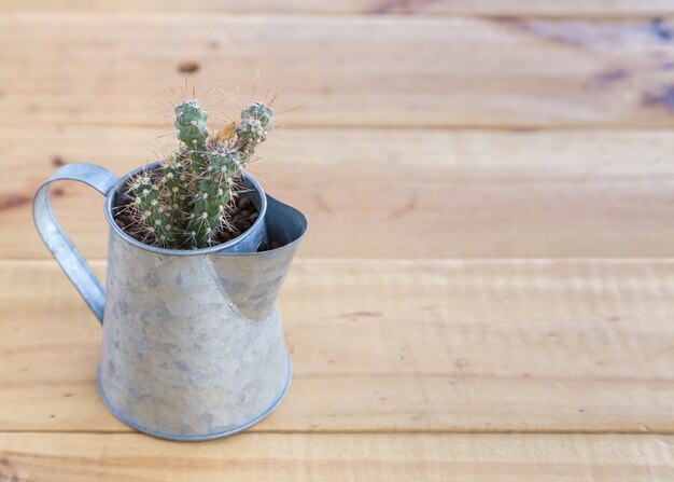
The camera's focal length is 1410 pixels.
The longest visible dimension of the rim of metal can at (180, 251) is 6.6cm.
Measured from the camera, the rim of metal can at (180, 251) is 56.3cm away.
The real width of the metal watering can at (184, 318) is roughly 11.1cm.
